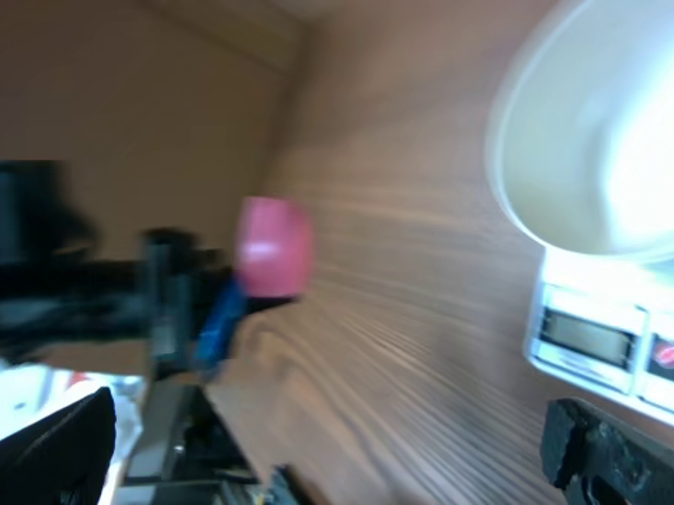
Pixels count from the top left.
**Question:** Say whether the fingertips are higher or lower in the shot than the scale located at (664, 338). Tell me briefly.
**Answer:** In the shot, the fingertips appear lower than the scale located at (664, 338).

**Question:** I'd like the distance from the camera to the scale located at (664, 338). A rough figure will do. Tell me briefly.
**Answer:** 261 mm.

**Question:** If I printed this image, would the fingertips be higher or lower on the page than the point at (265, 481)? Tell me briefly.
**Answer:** The fingertips are higher in the image.

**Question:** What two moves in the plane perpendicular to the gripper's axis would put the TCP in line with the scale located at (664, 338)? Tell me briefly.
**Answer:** Go 189 mm to the right and 83 mm down.

